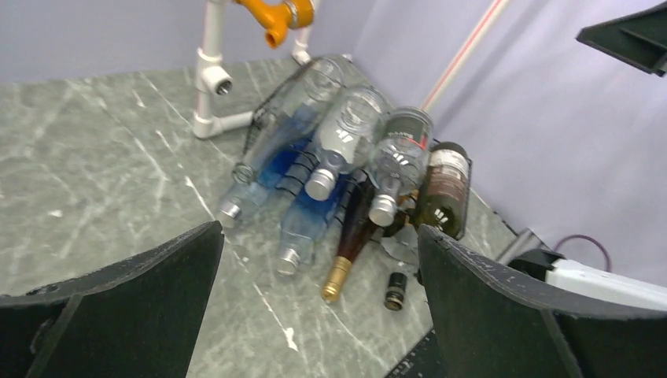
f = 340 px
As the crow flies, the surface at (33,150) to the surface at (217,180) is 26.1 cm.
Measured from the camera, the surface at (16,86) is 54.7 cm away.
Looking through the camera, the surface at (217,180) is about 58.3 cm away.
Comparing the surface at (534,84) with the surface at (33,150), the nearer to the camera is the surface at (33,150).
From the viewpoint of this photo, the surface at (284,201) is 61.1 cm away.
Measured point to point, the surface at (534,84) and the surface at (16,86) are 97.4 cm apart.
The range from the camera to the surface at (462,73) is 83.8 cm.
